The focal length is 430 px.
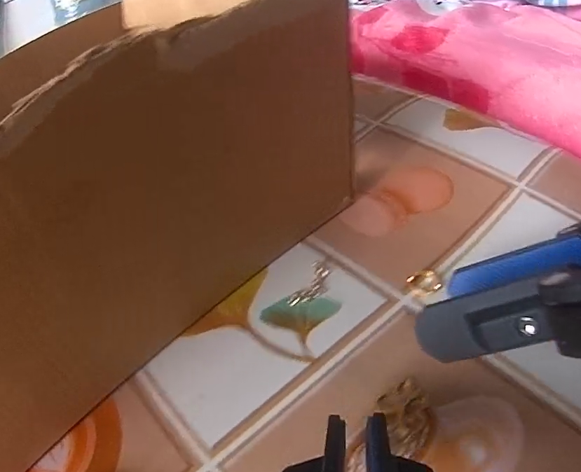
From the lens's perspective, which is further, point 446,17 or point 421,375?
point 446,17

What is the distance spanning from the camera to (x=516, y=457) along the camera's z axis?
10.8 centimetres

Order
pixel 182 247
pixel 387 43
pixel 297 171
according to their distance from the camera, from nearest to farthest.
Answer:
pixel 182 247, pixel 297 171, pixel 387 43

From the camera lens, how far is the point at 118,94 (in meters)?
0.111

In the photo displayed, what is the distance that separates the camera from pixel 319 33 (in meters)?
0.153

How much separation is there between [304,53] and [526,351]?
0.139 m

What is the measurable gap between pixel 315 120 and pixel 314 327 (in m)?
0.083

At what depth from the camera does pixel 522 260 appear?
125 millimetres

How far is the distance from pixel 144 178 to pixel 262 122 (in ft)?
0.158

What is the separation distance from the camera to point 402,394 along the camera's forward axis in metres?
0.134

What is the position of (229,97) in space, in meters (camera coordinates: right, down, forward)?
(-0.021, -0.047, 0.139)

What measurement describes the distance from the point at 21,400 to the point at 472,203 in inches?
8.38

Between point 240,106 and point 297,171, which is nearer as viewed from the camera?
point 240,106

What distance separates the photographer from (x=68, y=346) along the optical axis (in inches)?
5.08

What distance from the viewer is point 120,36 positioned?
0.293 m

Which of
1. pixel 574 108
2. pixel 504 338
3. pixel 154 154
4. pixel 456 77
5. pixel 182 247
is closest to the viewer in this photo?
pixel 504 338

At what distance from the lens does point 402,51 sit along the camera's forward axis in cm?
34.1

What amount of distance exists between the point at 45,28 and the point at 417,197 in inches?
78.90

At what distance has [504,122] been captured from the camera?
253mm

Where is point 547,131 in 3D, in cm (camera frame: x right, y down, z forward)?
(17.0, -8.1, 25.3)

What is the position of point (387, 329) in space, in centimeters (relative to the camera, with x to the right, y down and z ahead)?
(3.6, 3.5, 15.6)

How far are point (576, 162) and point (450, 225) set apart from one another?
4.02 inches

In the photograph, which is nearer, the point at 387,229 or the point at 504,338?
the point at 504,338
